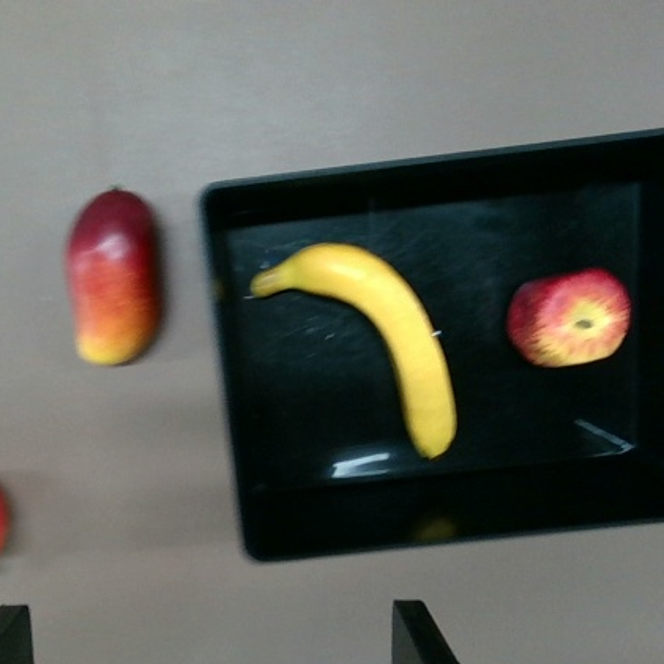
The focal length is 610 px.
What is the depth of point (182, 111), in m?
0.436
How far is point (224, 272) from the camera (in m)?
0.450
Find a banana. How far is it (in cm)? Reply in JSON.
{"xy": [349, 275], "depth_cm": 42.4}
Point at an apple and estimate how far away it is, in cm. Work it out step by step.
Location: (570, 319)
Edges: (560, 275), (578, 363)
Apparent size = √((578 - 560)² + (363 - 275)²) = 90 px
Real size ≈ 6.1 cm
Depth = focal length × real size / apparent size = 610 × 6.1 / 90 = 41.3 cm
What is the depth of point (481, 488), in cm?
46.0
